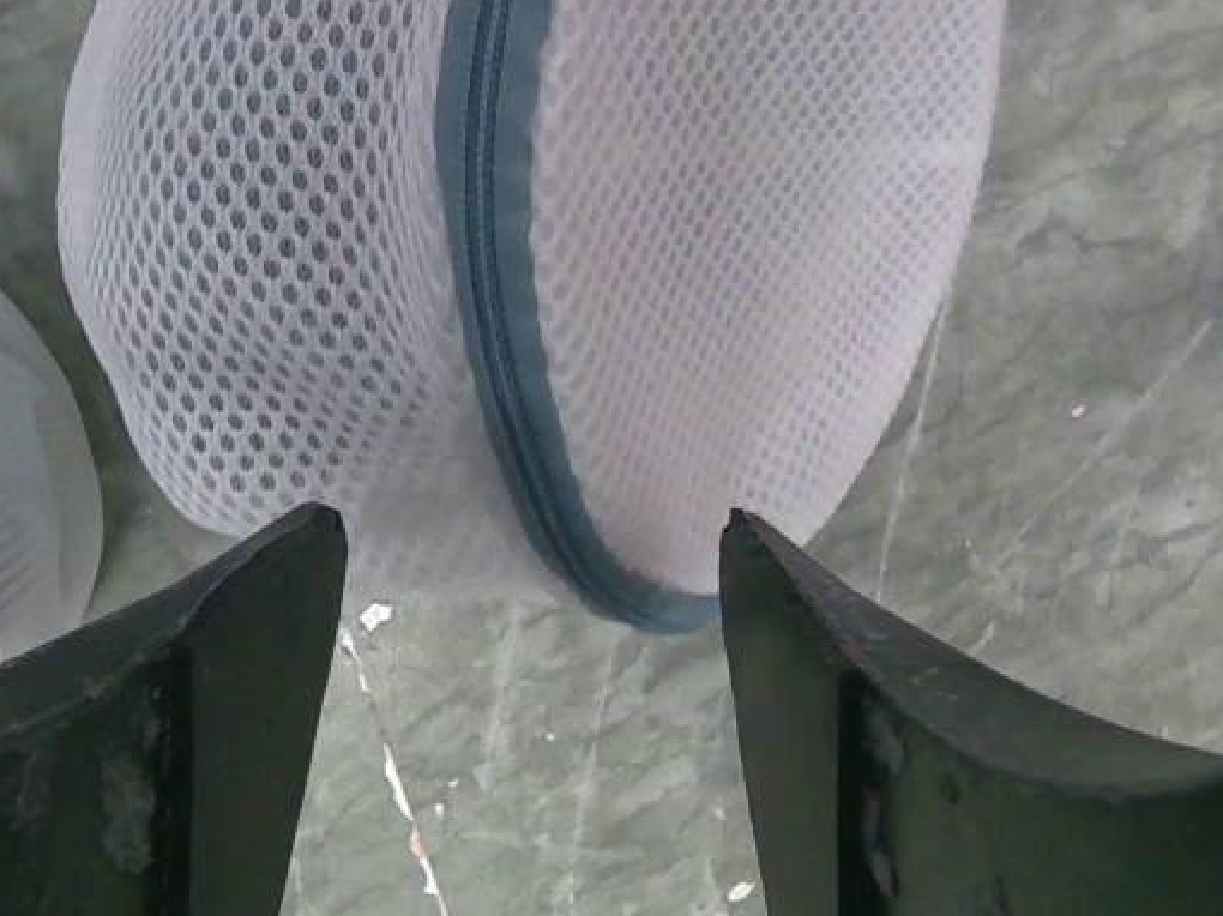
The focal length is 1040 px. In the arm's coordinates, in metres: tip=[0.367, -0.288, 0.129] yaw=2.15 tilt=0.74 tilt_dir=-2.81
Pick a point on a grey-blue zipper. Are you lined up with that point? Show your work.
Grey-blue zipper: at (499, 20)
Spot straight below the gripper: (528, 526)
Gap right in the image: about -0.008 m
Gap up in the image: about 0.064 m
Image right, in the arm's axes = (cos(yaw), sin(yaw)) = (cos(2.15), sin(2.15)) = (-0.547, 0.837)
Image up, in the arm's axes = (-sin(yaw), cos(yaw)) = (-0.837, -0.547)
Move = gap right * image right + gap up * image up = -0.008 * (-0.547, 0.837) + 0.064 * (-0.837, -0.547) = (-0.049, -0.042) m
Target = tip + move = (0.367, -0.288) + (-0.049, -0.042) = (0.318, -0.330) m
Length of the move = sqrt((-0.049)^2 + (-0.042)^2) = 0.065 m
Lined up (within 0.02 m)? 0.065 >= 0.02, so no
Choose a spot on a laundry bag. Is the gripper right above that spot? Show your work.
Laundry bag: at (533, 85)
Spot straight below the gripper: (528, 526)
Gap right in the image: about -0.004 m
Gap up in the image: about 0.058 m
Image right, in the arm's axes = (cos(yaw), sin(yaw)) = (cos(2.15), sin(2.15)) = (-0.547, 0.837)
Image up, in the arm's axes = (-sin(yaw), cos(yaw)) = (-0.837, -0.547)
Move = gap right * image right + gap up * image up = -0.004 * (-0.547, 0.837) + 0.058 * (-0.837, -0.547) = (-0.046, -0.035) m
Target = tip + move = (0.367, -0.288) + (-0.046, -0.035) = (0.321, -0.323) m
Length of the move = sqrt((-0.046)^2 + (-0.035)^2) = 0.058 m
Lined up (within 0.02 m)? 0.058 >= 0.02, so no
